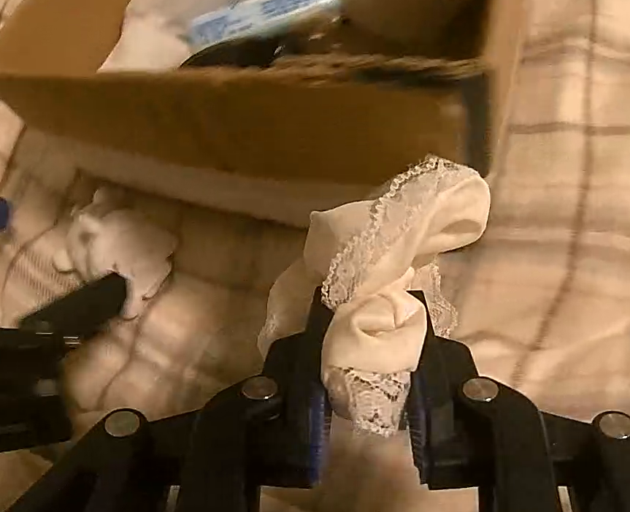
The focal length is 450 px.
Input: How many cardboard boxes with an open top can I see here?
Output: There is one open cardboard box.
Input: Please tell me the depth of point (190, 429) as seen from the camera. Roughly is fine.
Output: around 0.08 m
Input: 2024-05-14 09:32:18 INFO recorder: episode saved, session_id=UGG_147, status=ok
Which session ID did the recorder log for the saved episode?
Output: The recorder logged session ID UGG_147.
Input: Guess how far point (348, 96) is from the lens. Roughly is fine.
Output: around 0.09 m
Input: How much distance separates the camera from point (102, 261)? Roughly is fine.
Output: around 0.20 m
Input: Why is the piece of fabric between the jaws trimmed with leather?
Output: It's trimmed with lace, not leather.
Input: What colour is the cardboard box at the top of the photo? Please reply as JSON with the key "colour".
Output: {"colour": "brown"}
